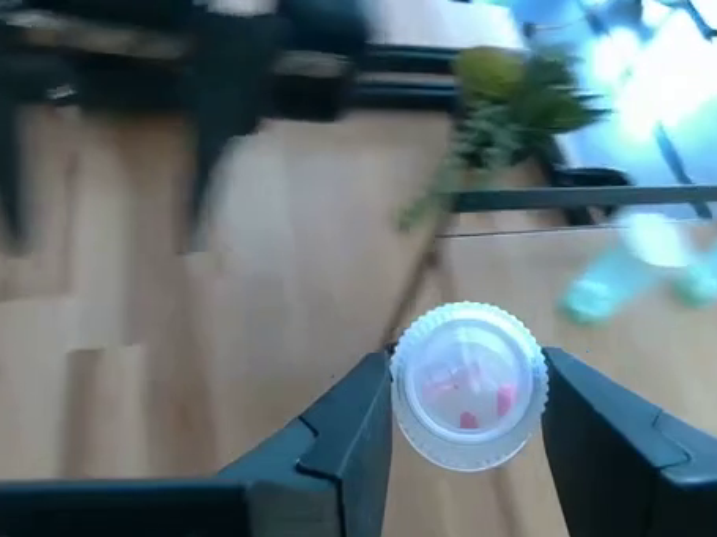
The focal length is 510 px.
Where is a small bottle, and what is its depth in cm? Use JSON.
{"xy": [650, 254], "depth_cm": 20.3}
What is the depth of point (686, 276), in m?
0.273
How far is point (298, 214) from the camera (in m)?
0.415
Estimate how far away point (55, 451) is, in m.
0.294
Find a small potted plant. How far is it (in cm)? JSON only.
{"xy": [523, 103], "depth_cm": 42.6}
